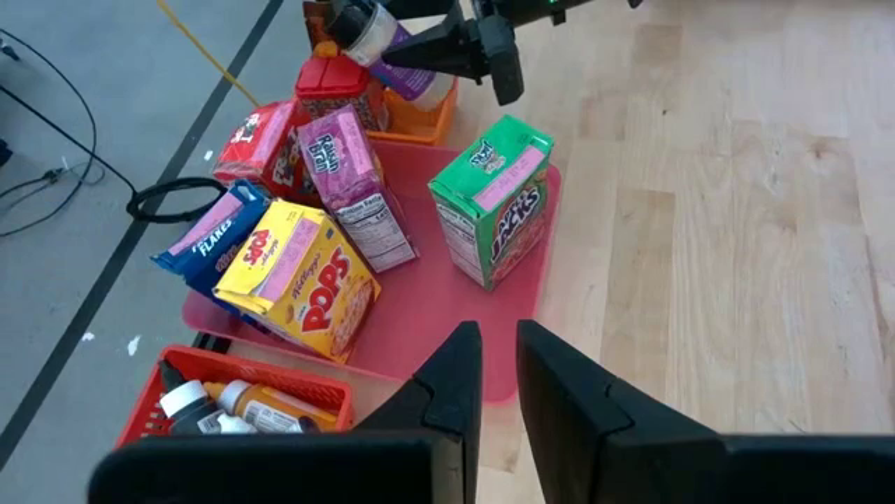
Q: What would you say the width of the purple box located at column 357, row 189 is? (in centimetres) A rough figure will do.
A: Just about 4 cm.
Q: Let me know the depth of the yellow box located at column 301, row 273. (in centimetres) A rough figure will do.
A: Estimated at 28 cm.
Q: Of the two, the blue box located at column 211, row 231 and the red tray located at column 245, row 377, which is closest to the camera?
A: The blue box is in front.
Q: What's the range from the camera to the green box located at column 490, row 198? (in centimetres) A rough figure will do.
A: I'd estimate 27 cm.
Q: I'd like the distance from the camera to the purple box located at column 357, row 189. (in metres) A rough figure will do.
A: Roughly 0.29 m from the viewpoint.
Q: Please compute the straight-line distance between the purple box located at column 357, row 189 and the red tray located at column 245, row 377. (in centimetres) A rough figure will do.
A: Best guess: 17 cm.
